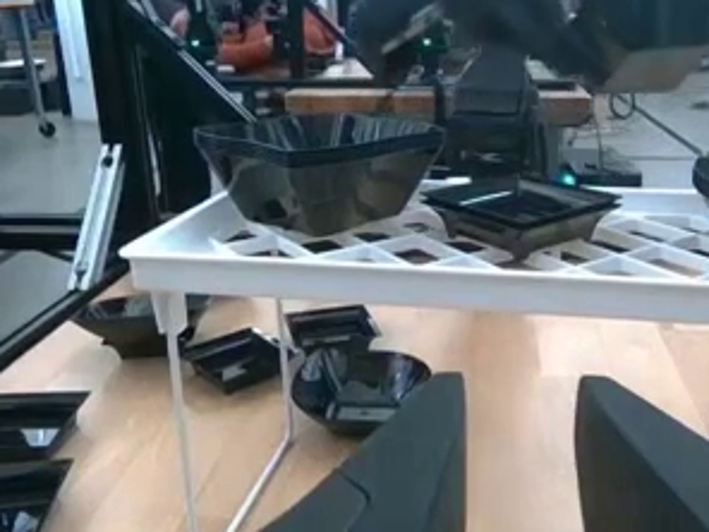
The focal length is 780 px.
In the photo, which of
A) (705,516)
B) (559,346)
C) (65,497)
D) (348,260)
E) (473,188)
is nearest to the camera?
(705,516)

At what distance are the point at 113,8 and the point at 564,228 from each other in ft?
1.809

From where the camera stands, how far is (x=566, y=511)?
14.65 inches

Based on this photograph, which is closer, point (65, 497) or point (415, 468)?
point (415, 468)

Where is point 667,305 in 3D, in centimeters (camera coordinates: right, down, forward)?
(10.7, 1.3, 25.3)

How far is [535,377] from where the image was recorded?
50.5cm

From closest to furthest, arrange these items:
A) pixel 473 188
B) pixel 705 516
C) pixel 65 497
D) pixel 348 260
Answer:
pixel 705 516, pixel 348 260, pixel 473 188, pixel 65 497

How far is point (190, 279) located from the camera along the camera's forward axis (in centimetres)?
30.4

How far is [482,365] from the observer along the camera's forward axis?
20.80 inches

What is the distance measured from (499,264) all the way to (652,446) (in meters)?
0.219

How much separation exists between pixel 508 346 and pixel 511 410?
95mm

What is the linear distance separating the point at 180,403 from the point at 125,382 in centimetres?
22.3

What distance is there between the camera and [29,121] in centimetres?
416.2

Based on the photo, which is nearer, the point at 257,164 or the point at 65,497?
the point at 257,164

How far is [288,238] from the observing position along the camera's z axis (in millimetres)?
329

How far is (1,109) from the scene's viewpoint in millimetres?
4152

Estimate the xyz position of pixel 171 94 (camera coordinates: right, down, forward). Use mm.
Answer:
(-170, -162, 772)

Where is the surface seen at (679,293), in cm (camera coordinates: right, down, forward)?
(11.0, 0.9, 25.1)

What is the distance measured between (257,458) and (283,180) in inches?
7.16

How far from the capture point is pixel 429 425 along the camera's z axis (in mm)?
85

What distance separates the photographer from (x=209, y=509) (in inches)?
15.55

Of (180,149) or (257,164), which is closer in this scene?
(257,164)

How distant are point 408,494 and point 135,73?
0.728 metres
